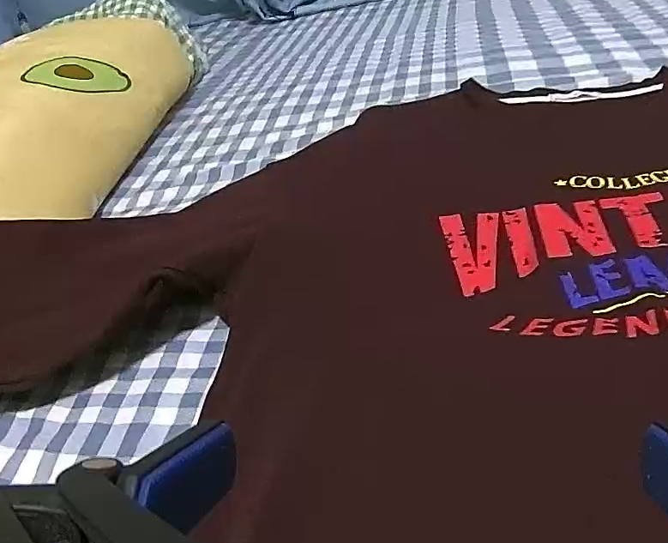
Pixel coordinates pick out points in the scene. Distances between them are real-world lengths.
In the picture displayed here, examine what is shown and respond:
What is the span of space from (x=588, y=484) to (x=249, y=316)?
0.235m

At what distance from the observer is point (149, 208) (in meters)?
0.618

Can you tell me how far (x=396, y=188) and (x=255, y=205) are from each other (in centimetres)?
11.8

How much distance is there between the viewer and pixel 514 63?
2.317 feet

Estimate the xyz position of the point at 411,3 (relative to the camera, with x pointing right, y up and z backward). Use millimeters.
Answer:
(132, 503, -1107)

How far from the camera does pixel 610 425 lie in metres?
0.254

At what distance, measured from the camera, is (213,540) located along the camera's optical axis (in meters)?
0.268

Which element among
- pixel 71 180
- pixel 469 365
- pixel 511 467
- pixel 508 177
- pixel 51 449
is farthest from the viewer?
pixel 71 180

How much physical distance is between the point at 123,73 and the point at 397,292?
55.9 centimetres

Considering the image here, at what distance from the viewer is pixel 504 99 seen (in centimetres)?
60.3

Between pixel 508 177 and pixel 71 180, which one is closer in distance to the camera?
pixel 508 177

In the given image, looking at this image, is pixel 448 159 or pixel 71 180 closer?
pixel 448 159

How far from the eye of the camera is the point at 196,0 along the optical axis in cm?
136.8

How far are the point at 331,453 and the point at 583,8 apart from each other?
84.4 centimetres

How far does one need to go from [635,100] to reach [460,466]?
440mm

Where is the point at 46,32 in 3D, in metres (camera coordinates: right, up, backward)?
(-0.426, 0.337, -0.804)

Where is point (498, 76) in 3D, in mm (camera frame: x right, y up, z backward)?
(182, 222, -679)

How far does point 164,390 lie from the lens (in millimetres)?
379

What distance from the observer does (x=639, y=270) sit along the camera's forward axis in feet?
1.141

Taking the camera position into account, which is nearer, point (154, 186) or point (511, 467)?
point (511, 467)

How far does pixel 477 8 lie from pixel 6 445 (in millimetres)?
931

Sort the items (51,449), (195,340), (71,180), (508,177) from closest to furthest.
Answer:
(51,449) → (195,340) → (508,177) → (71,180)

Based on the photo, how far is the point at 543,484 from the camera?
0.794 feet
